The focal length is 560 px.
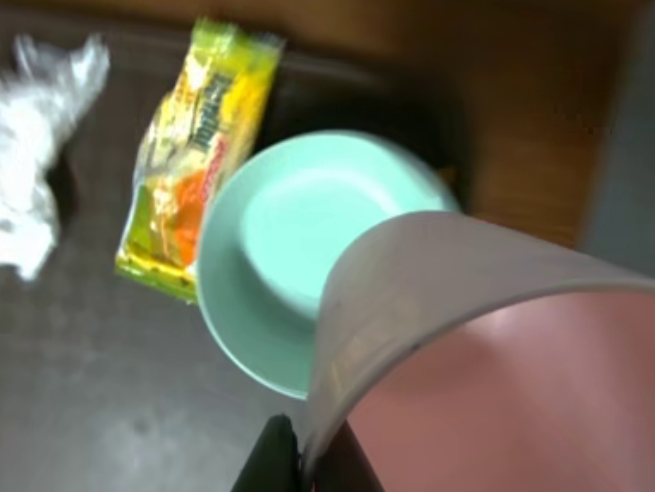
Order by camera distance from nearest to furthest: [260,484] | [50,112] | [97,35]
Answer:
[260,484], [50,112], [97,35]

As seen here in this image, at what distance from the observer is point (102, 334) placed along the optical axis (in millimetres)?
294

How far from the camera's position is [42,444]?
0.970 ft

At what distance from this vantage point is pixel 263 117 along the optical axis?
28.9 cm

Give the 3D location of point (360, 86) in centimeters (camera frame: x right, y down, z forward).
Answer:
(1.6, -8.3, 29.3)

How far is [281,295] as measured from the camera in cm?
29.5

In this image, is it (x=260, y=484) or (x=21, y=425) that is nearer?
(x=260, y=484)

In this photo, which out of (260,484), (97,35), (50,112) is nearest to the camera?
(260,484)

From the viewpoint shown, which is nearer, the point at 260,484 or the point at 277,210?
the point at 260,484

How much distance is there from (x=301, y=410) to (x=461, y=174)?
0.503ft

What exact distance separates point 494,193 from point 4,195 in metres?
0.248

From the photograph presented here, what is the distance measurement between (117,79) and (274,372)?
6.69 inches

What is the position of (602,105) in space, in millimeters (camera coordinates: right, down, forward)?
(144, -74, 303)

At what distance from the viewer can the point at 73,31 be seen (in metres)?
0.278

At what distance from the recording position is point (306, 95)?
291 mm

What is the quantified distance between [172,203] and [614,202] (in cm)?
22.2

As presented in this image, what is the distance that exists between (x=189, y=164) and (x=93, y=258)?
0.246ft

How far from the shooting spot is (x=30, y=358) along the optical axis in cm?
29.2

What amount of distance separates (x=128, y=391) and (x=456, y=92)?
0.238 meters

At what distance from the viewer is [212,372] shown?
299mm

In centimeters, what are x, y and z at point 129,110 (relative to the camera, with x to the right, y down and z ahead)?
(-10.4, -7.1, 28.7)

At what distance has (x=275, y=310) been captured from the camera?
28.9cm
